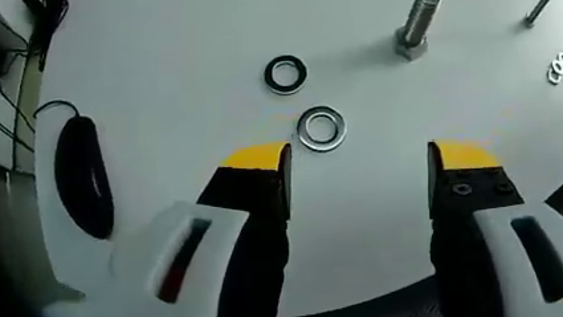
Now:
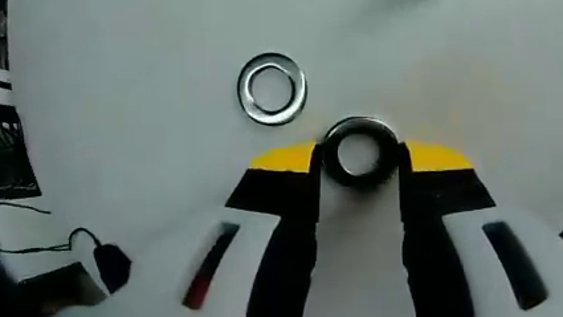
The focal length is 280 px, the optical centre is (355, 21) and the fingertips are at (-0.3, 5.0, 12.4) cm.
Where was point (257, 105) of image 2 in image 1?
[276, 82]
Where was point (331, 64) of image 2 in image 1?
[324, 77]
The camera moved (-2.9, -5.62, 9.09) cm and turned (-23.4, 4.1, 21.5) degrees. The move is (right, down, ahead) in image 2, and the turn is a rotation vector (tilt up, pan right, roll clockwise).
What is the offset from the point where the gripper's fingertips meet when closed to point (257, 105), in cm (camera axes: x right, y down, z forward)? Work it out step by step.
Match in image 1: (276, 82)
Lens distortion: small
With the camera's turn undone = (276, 82) rotated by (23.4, -4.1, -21.5) degrees = (263, -3)
Disparity in y = -3 - 105 = -108 px
Pixels from centre = -3 - 21 = -24 px
Depth = (focal length * move down - pixels from centre * move ahead) / disparity = (280 * (-5.62) - (-24) * 9.09) / (-108) = (-1573.6 - (-218.16)) / (-108) = -1355.44 / (-108) = 12.6 cm
Right of the camera: about -4.7 cm
Down from the camera: about 4.1 cm
From the fingertips = (right, down, depth) - fingertips = (-4.7, 4.1, 12.6) - (-0.3, 5.0, 12.4) = (-4.4, -0.9, 0.2) cm
Between the fingers? maybe
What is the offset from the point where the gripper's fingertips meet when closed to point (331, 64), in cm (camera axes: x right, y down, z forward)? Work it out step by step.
Match in image 1: (324, 77)
Lens distortion: small
With the camera's turn undone = (324, 77) rotated by (23.4, -4.1, -21.5) degrees = (305, -25)
Disparity in y = -25 - 64 = -89 px
Pixels from centre = -25 - 21 = -46 px
Depth = (focal length * move down - pixels from centre * move ahead) / disparity = (280 * (-5.62) - (-46) * 9.09) / (-89) = (-1573.6 - (-418.14)) / (-89) = -1155.46 / (-89) = 13.0 cm
Right of the camera = (x - centre x) * depth / focal length = (331 - 355) * 13.0 / 280 = -1.1 cm
Down from the camera = (y - centre y) * depth / focal length = (64 - 21) * 13.0 / 280 = 2.0 cm
From the fingertips = (right, down, depth) - fingertips = (-1.1, 2.0, 13.0) - (-0.3, 5.0, 12.4) = (-0.8, -3.0, 0.6) cm
Between the fingers? no
